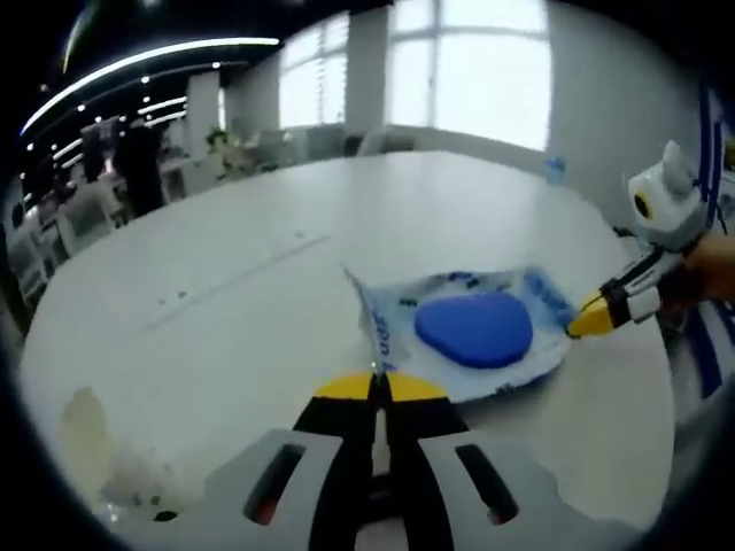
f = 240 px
The estimated depth of pixel (x=355, y=164) from the camera is 36 in.
The camera is separated from pixel (x=509, y=106) by 60 in.
Relative to the camera, pixel (x=264, y=146) is deeper than pixel (x=527, y=310) by 82 in.
Pixel (x=292, y=390) has a depth from the camera of 6 in.
Seen from the camera, pixel (x=326, y=286) lies at a depth of 10 in.
distance from pixel (x=528, y=106) to pixel (x=509, y=106) is roughly 7 in
In camera coordinates, pixel (x=528, y=106) has a depth of 55 in.
